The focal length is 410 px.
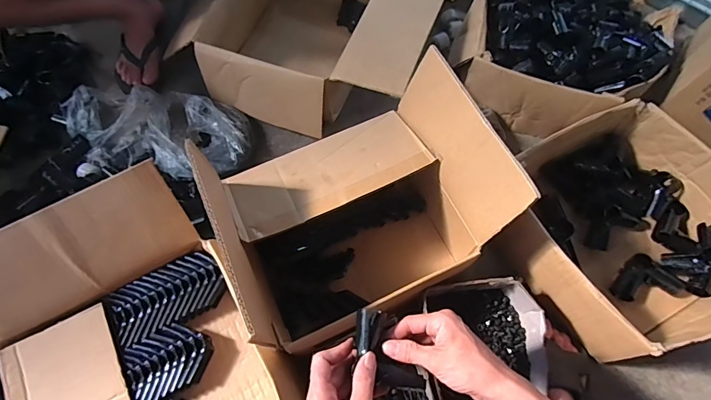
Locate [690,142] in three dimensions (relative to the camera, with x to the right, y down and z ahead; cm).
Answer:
(53.4, -9.2, 65.7)

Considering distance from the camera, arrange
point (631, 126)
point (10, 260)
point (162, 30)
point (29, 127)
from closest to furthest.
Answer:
point (10, 260) → point (631, 126) → point (29, 127) → point (162, 30)

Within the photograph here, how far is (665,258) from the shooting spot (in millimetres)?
680

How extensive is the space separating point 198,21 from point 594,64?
2.471ft

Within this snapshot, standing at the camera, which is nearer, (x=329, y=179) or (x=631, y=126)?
(x=329, y=179)

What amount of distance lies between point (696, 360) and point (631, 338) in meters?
0.212

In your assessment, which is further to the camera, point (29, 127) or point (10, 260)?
point (29, 127)

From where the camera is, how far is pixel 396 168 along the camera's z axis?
0.611 meters

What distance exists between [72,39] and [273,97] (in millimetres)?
571

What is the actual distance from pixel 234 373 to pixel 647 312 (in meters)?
0.650

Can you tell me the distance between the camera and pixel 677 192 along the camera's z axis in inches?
28.03

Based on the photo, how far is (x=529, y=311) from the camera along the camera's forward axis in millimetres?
622

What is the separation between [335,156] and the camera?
642 millimetres

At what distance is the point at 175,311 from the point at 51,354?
168 mm

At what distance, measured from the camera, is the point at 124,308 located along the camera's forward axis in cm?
60.2

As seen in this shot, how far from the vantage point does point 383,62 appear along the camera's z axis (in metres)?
0.706

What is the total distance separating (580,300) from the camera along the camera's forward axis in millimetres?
589

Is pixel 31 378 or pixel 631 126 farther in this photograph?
pixel 631 126

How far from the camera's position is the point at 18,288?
0.552 meters

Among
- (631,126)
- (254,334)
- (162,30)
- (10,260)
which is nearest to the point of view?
(254,334)

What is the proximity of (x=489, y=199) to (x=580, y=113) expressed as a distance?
31.3 centimetres

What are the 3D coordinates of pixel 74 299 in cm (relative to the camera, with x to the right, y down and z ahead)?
(-39.5, 14.0, 58.0)

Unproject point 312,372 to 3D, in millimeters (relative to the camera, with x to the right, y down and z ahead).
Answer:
(-44, 180, 430)
